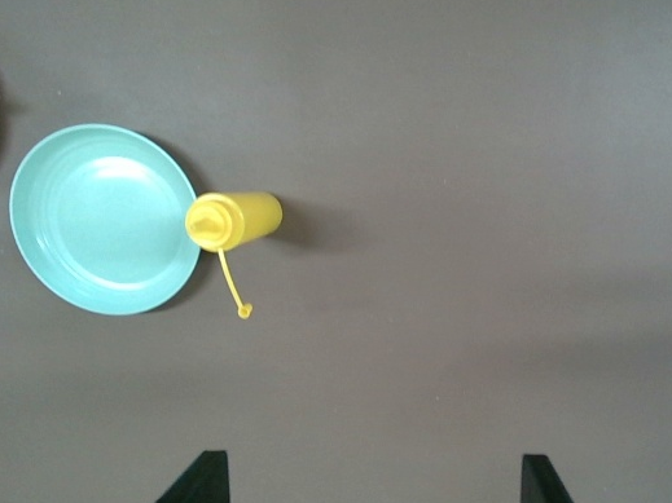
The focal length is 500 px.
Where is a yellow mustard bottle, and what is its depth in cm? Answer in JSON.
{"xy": [232, 217], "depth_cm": 40.2}
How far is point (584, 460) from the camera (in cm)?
61.1
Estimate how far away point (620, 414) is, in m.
0.598
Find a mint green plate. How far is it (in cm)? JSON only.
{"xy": [101, 217], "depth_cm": 53.6}
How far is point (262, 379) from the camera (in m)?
0.584
